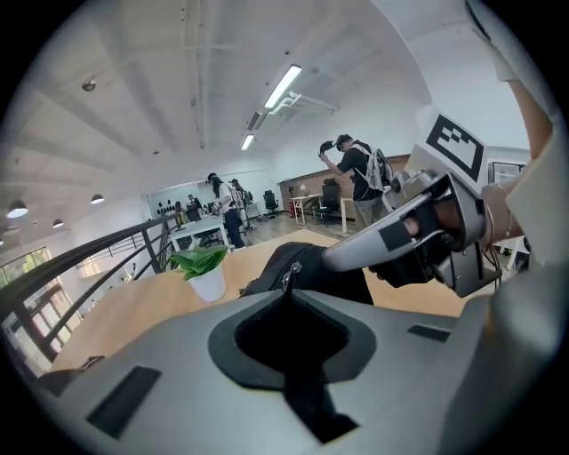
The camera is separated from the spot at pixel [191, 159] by 4.41 meters.
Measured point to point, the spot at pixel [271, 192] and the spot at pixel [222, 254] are 5.37 meters apart.
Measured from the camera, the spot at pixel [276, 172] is 5.45 meters away.
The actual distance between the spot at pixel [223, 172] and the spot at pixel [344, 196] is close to 4.63 meters.
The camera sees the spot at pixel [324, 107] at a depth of 2.32 meters.
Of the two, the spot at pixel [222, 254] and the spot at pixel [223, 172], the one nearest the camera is the spot at pixel [222, 254].
